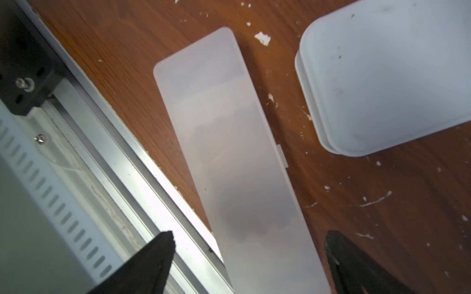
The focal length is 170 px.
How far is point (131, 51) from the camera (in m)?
0.165
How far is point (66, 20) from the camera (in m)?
0.175
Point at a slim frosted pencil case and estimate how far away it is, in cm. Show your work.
Position in the image: (229, 142)
Edge pixels: (196, 190), (281, 159)
Apparent size = √((281 - 196)² + (190 - 159)²) = 90 px
Actual size ≈ 7.6 cm
Distance = focal length · actual size / apparent size = 170 · 7.6 / 90 = 14.4 cm
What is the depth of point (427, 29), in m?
0.106
